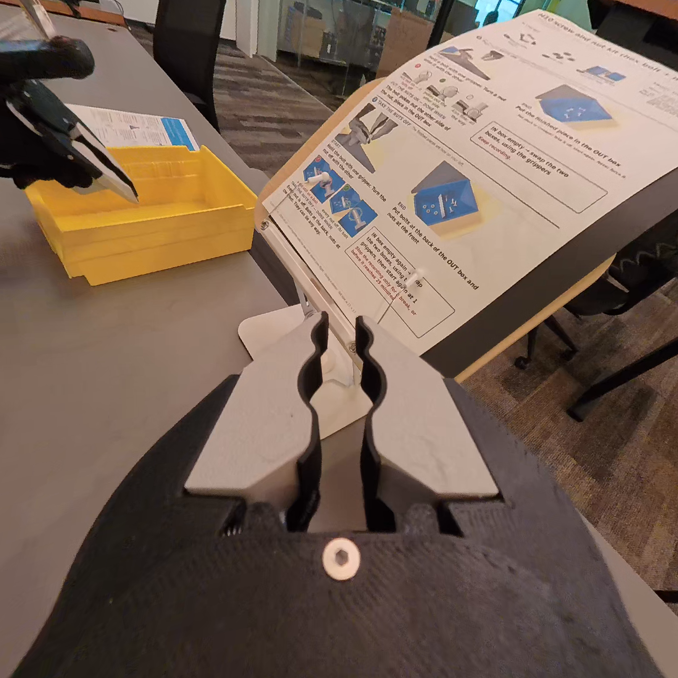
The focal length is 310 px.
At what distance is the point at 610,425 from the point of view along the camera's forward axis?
1.550 m

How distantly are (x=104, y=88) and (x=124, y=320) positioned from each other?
0.951m

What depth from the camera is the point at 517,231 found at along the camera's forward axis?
26.2cm

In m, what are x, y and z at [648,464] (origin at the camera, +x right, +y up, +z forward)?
(1.478, -0.603, 1.443)

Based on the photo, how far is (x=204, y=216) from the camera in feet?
1.593

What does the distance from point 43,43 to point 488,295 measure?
0.531 meters

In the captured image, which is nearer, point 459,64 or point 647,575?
point 459,64

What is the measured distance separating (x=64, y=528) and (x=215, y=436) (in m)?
0.343

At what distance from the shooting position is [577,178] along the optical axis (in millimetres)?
257

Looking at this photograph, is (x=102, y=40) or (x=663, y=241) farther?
(x=102, y=40)

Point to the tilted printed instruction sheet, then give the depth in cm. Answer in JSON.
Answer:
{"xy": [489, 160], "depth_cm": 28.9}

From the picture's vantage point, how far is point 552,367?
5.629ft

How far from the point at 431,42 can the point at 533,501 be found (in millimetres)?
1919

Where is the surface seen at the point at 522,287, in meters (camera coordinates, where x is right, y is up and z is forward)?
(0.149, 0.041, 0.250)

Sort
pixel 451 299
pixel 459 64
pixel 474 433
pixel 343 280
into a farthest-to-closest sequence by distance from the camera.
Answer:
pixel 459 64 → pixel 343 280 → pixel 451 299 → pixel 474 433

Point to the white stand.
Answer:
[275,330]

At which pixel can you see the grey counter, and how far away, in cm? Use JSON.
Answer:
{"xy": [93, 359], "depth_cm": 39.3}

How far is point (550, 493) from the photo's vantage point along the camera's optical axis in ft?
0.206

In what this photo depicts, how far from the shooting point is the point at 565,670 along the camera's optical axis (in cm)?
3.8

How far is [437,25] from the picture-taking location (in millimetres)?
1358
